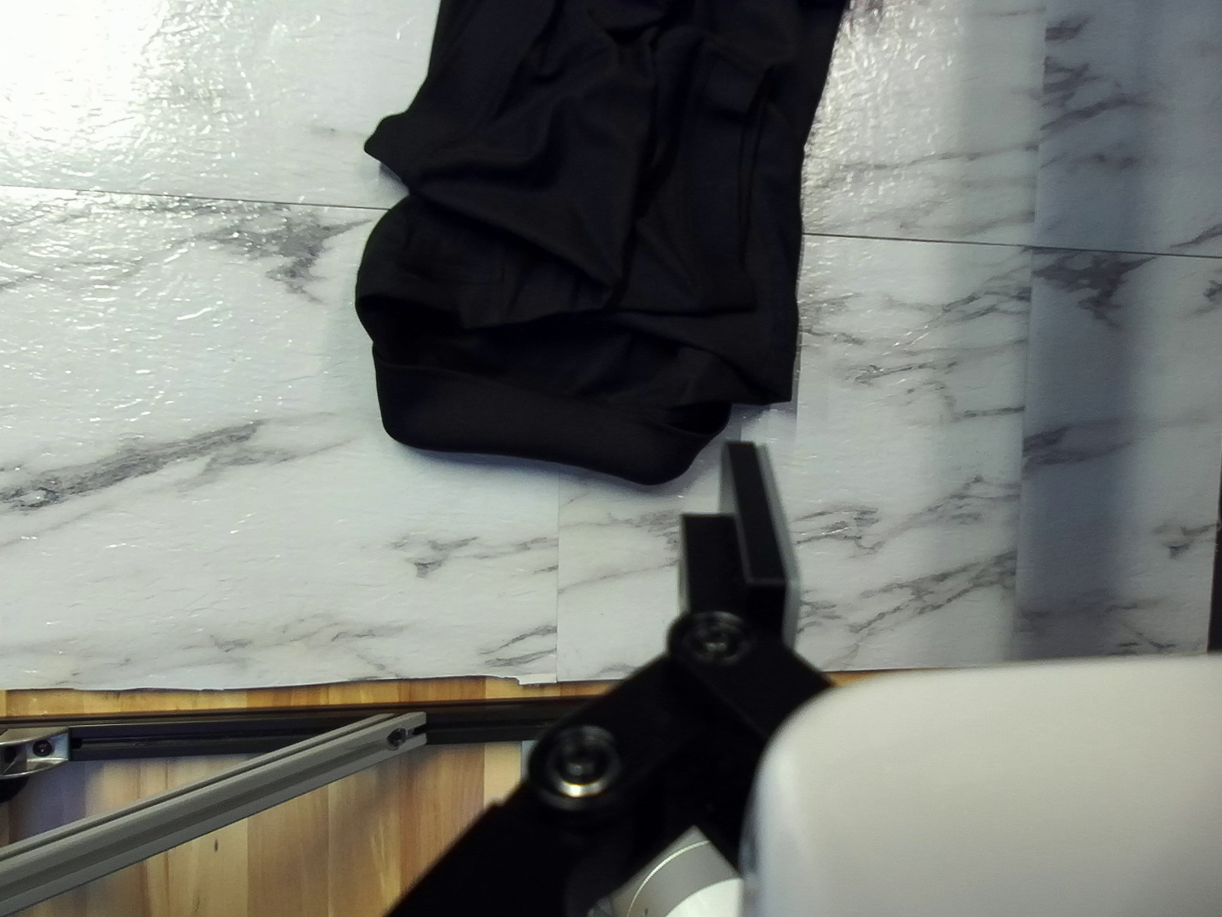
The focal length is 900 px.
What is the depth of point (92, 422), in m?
0.480
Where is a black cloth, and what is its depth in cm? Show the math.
Position in the image: (580, 272)
Edges: (407, 197), (798, 249)
Size in pixels = √((798 − 407)² + (249 − 197)²) = 394 px
Real size ≈ 22.8 cm
Distance = focal length × real size ÷ size in pixels = 900 × 22.8 ÷ 394 = 52.1 cm
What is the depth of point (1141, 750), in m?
0.069
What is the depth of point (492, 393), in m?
0.502
